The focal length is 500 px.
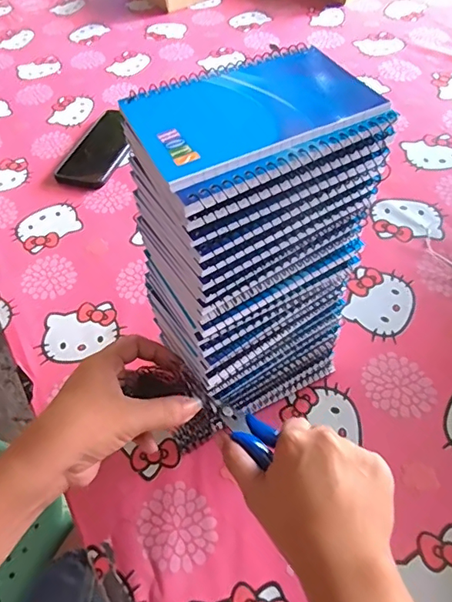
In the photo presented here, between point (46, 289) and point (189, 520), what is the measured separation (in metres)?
0.31

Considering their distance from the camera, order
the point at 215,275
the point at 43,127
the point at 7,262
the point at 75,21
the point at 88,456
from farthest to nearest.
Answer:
the point at 75,21 → the point at 43,127 → the point at 7,262 → the point at 88,456 → the point at 215,275

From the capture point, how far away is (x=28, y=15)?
1028mm

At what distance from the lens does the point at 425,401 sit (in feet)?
1.52

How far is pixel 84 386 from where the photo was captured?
34.7 cm

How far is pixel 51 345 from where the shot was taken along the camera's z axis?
0.53 m

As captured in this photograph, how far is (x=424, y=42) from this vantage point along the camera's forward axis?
2.779 ft

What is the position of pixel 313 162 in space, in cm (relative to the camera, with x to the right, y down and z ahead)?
(4.5, -7.2, 25.9)

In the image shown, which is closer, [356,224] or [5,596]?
[356,224]

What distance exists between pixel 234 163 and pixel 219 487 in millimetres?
292

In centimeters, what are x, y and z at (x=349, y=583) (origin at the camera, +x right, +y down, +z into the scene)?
(6.6, 14.9, 27.2)

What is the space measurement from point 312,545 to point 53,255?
0.45 m

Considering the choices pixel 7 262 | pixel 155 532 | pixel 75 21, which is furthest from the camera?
pixel 75 21

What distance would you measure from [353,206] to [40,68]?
789 mm

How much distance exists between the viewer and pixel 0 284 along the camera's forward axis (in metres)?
0.58

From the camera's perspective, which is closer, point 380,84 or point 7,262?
point 7,262

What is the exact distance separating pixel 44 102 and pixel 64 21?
0.32 metres

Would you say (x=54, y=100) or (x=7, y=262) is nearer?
(x=7, y=262)

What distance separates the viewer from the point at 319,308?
1.268ft

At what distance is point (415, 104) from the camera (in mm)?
741

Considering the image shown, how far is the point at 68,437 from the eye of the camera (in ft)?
1.04

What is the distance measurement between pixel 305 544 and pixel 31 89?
839mm

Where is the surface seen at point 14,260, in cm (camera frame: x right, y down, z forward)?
(-25.7, -4.9, 60.6)
